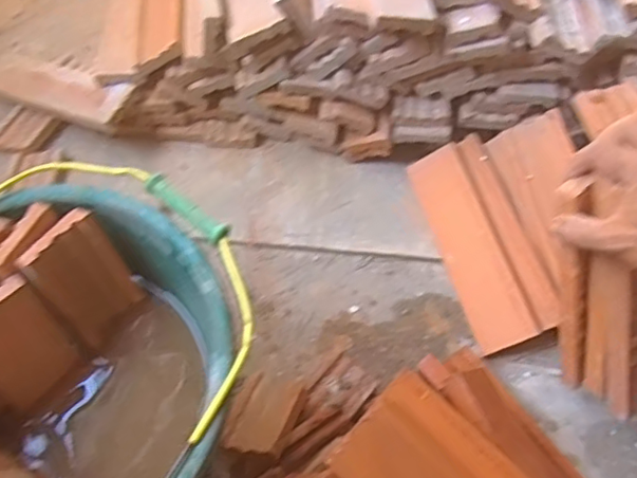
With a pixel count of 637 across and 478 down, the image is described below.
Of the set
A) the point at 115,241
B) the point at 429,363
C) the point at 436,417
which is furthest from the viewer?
the point at 429,363

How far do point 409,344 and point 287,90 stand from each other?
12.24 inches

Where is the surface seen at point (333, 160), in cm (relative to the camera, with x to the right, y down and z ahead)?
(1.8, -9.9, 78.1)

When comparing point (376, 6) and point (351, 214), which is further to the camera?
point (351, 214)

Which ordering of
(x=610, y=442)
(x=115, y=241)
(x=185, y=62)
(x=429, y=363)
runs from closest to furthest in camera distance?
(x=115, y=241)
(x=429, y=363)
(x=610, y=442)
(x=185, y=62)

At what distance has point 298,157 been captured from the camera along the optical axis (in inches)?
30.77

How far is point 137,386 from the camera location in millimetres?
521

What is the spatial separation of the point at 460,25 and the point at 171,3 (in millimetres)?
339

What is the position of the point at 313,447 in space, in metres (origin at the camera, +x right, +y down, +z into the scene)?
(-0.005, 0.195, 0.580)

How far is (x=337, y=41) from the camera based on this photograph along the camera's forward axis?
0.660 metres

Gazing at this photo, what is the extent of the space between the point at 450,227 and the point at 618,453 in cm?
27.6

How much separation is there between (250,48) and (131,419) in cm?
38.8

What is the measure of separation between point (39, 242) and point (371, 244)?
374 millimetres

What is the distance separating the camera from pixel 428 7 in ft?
2.006

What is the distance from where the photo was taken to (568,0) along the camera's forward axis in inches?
26.09

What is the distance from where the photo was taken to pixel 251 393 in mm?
611

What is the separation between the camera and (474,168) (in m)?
0.712

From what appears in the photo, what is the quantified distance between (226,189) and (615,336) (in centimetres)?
44.7

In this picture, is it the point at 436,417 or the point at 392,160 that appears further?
the point at 392,160

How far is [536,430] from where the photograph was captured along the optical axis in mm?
595

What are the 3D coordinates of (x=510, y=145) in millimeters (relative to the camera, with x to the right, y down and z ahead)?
(212, -103, 696)

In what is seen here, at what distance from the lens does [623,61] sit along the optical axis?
0.682 m

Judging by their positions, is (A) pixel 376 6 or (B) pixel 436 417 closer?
(B) pixel 436 417
